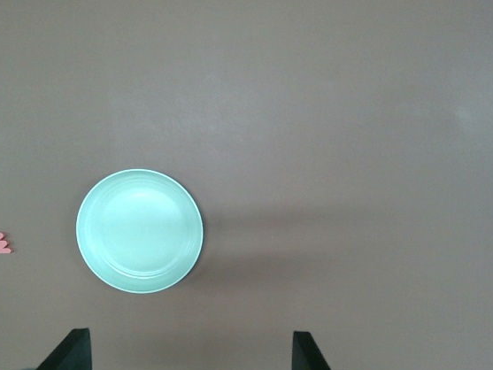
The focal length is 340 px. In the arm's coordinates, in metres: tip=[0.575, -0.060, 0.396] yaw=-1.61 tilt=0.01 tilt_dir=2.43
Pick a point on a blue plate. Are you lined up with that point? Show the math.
Blue plate: at (139, 229)
Going straight down, the gripper lands at: (209, 220)
Offset right in the picture: about -0.114 m
Offset up in the picture: about -0.012 m
Picture right, in the arm's axes = (cos(yaw), sin(yaw)) = (cos(-1.61), sin(-1.61)) = (-0.039, -0.999)
Picture up, in the arm's axes = (-sin(yaw), cos(yaw)) = (0.999, -0.039)
Move = offset right * picture right + offset up * picture up = -0.114 * (-0.039, -0.999) + (-0.012) * (0.999, -0.039) = (-0.008, 0.114) m
Goal = tip + move = (0.575, -0.060) + (-0.008, 0.114) = (0.567, 0.054) m
Distance to move = sqrt((-0.008)^2 + 0.114^2) = 0.114 m
Lined up (within 0.02 m)? 0.114 >= 0.02, so no
